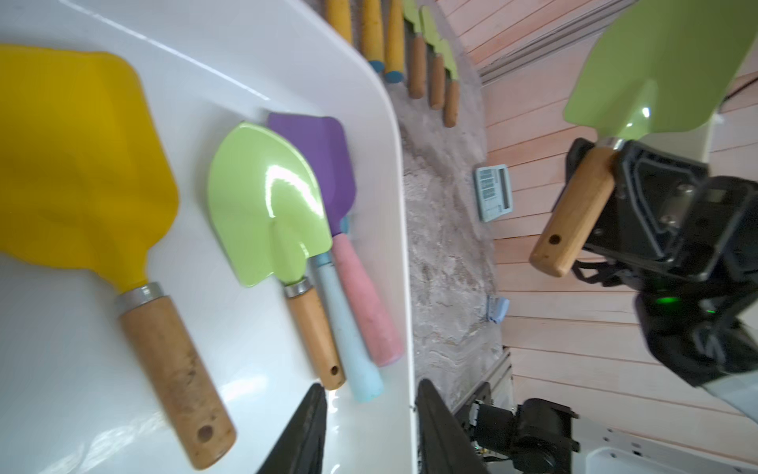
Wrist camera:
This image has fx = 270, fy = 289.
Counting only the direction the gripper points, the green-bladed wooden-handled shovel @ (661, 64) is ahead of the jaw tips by 12.0cm.
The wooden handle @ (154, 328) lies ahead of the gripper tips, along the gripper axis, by 3.2cm.
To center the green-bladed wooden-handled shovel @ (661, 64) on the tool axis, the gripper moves 17.0cm right and 10.5cm up.
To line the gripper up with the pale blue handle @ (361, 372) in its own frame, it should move 0.8cm left and 8.4cm down.
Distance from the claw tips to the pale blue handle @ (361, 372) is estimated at 11.2cm.
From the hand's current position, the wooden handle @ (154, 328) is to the left.
